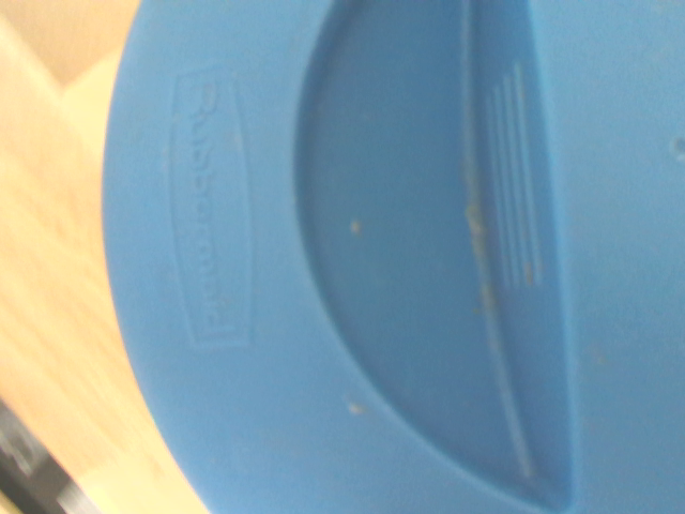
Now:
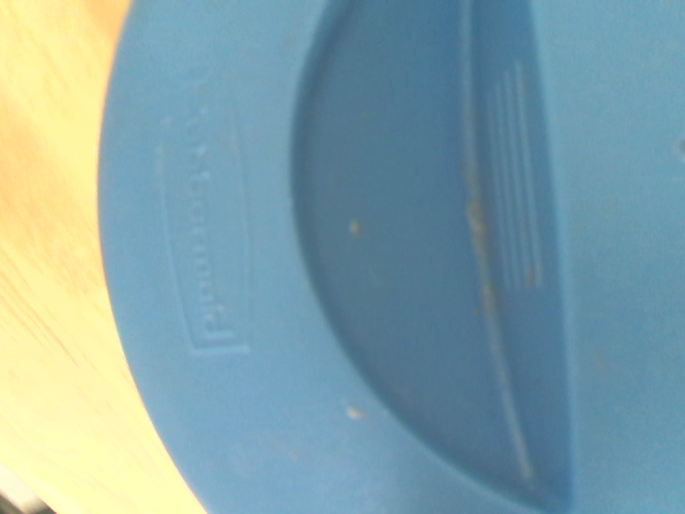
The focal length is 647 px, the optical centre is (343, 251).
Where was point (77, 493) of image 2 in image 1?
out of view
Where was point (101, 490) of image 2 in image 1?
out of view
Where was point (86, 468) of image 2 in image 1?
out of view
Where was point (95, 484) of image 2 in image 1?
out of view
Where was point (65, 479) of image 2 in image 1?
out of view
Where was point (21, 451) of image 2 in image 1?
out of view
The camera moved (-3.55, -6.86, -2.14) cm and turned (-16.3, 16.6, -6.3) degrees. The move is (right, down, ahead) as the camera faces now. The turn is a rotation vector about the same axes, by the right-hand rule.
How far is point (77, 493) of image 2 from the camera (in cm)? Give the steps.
Match in image 1: out of view, so can't triangulate
Estimated depth ≈ 46.1 cm
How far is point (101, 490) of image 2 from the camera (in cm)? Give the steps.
Match in image 1: out of view, so can't triangulate
Estimated depth ≈ 46.7 cm
